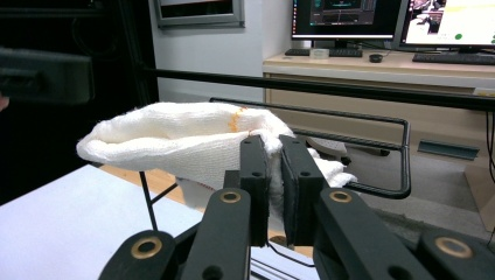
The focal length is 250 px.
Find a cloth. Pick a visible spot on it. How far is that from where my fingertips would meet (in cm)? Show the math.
Where the fingertips would meet: at (267, 154), depth ≈ 11.2 cm
Cloth: at (179, 138), depth ≈ 10.6 cm
Ahead = object depth − fingertip depth = 10.6 − 11.2 = -0.6 cm
Right of the fingertips ≈ -3.7 cm
Down from the fingertips ≈ -0.7 cm
Straight-line distance = √(ahead² + right² + down²) = √((-0.6)² + (-3.7)² + (-0.7)²) = 3.8 cm
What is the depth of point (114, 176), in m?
0.63
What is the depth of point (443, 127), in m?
1.14
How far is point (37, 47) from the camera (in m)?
1.22
